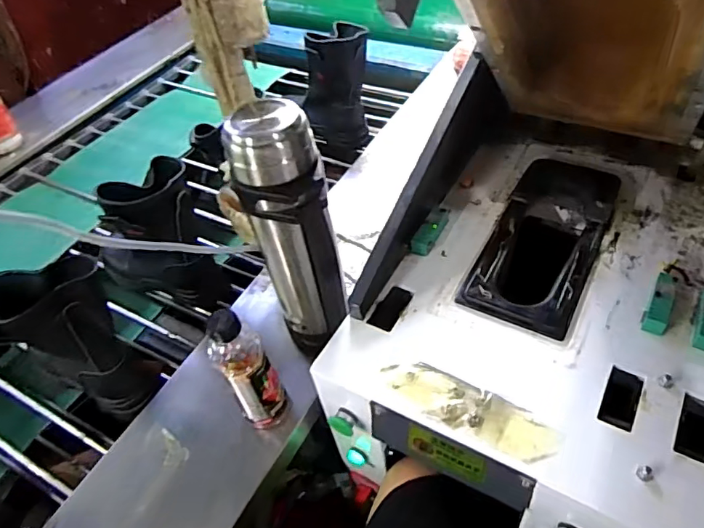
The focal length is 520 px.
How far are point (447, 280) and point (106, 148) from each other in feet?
3.453

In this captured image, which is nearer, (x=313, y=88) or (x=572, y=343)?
(x=572, y=343)

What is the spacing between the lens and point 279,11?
70.27 inches

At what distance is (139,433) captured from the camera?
789 mm

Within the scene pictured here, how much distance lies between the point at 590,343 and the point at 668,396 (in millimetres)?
101

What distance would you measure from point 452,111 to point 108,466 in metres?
0.714

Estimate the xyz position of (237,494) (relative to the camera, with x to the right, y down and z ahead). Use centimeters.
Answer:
(-15.1, 31.3, 70.3)

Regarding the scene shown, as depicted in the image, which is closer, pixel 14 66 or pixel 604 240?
pixel 604 240

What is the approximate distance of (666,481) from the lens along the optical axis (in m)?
0.514

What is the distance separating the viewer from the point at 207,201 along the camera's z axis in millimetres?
875

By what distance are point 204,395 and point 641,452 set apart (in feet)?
1.978

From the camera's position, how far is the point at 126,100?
148.2 centimetres

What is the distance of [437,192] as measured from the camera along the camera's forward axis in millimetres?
850

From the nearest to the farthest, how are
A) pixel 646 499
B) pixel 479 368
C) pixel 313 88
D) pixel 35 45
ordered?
pixel 646 499, pixel 479 368, pixel 313 88, pixel 35 45

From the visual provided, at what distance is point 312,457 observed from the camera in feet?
4.288

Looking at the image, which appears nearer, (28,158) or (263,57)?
(28,158)

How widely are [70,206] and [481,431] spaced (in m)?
1.069

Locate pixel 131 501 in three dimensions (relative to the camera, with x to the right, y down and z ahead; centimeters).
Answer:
(-30.0, 32.7, 72.3)

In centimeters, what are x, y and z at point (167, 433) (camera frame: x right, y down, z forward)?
(-26.6, 24.9, 76.8)

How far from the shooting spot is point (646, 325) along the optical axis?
0.628 meters

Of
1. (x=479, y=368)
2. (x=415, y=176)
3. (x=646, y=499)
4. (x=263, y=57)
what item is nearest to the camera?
(x=646, y=499)

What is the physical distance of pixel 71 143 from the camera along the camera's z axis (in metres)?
1.342

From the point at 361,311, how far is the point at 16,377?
3.389ft
